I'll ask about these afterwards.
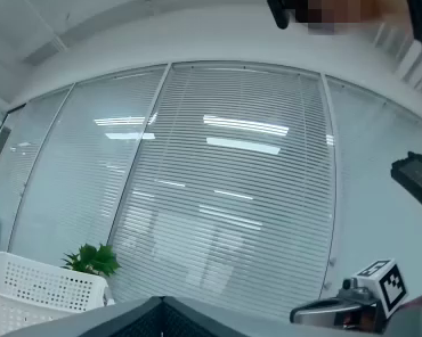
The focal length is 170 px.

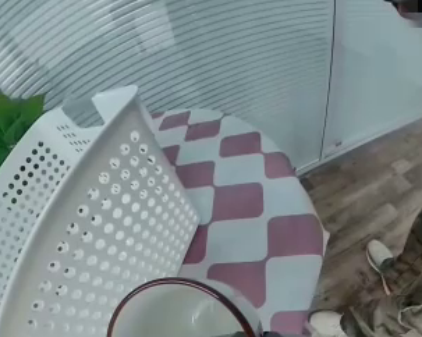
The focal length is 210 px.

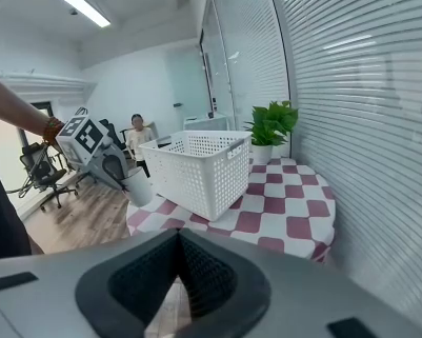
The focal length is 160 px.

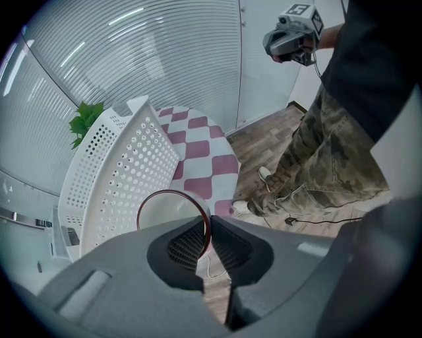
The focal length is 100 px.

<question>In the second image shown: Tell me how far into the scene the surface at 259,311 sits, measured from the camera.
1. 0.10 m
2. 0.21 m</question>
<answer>2.</answer>
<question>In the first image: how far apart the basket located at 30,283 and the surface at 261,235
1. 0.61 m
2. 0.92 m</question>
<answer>2.</answer>
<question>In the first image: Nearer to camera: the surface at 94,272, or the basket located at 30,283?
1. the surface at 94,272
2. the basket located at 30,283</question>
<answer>2.</answer>
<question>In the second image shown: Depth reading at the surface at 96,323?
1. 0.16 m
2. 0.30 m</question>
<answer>1.</answer>
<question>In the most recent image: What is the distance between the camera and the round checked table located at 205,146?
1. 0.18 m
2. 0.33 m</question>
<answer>2.</answer>
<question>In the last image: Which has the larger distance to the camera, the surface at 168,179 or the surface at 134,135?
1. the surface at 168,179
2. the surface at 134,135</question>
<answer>1.</answer>
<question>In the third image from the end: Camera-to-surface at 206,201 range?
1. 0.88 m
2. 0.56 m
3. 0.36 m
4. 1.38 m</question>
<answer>3.</answer>
